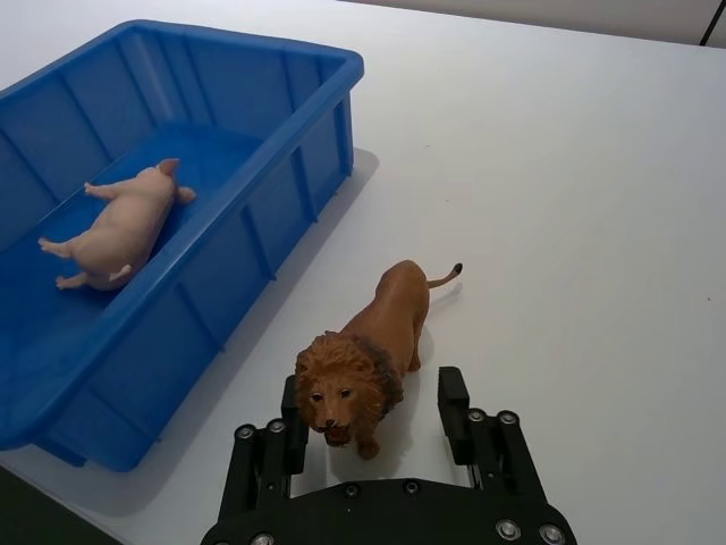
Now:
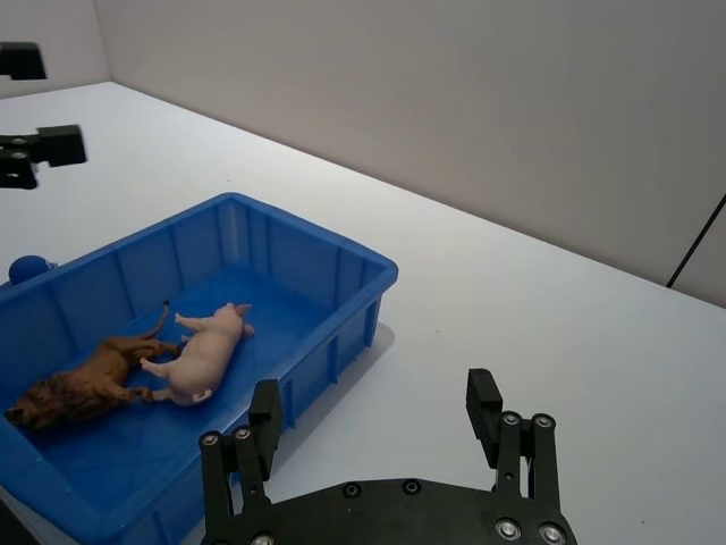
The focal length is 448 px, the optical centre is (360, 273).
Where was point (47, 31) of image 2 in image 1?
out of view
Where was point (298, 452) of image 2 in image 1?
[285, 306]
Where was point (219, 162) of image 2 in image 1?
[132, 21]
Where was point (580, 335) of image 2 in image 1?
[604, 116]
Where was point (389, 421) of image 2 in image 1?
[389, 251]
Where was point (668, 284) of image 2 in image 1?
[702, 41]
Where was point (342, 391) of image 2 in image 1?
[325, 230]
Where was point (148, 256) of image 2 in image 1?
[40, 117]
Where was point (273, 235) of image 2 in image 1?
[201, 65]
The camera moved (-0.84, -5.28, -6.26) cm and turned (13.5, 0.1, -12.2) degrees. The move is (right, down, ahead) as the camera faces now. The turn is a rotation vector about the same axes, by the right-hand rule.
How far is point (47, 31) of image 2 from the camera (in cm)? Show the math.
In image 1: out of view, so can't triangulate
Depth by eye ≈ 70.5 cm
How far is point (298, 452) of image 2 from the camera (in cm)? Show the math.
In image 1: (285, 306)
Lens distortion: small
Without the rotation = (285, 306) rotated by (-13.5, -0.1, 12.2) degrees = (264, 397)
Parallax in y = 397 - 452 = -55 px
Pixels from centre = 397 - 273 = 124 px
Depth = (focal length × move down - pixels from centre × move ahead) / parallax = (448 × (-5.28) - 124 × (-6.26)) / (-55) = (-2365.44 - (-776.24)) / (-55) = -1589.2 / (-55) = 28.9 cm
